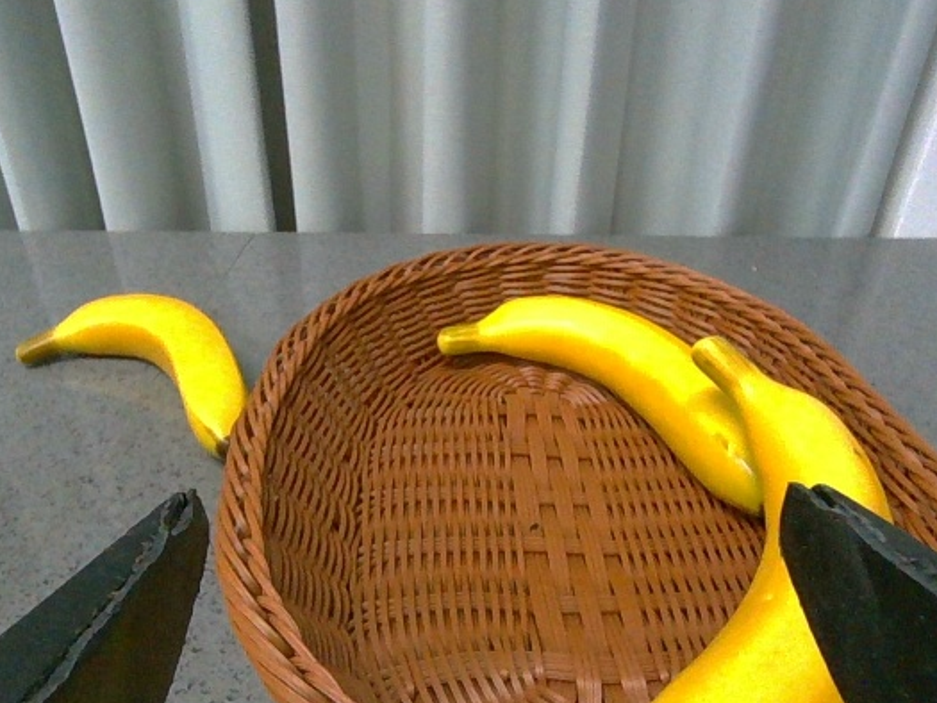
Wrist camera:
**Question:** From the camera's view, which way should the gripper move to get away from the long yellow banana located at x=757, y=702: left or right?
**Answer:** left

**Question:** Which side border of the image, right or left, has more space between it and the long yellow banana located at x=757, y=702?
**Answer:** left

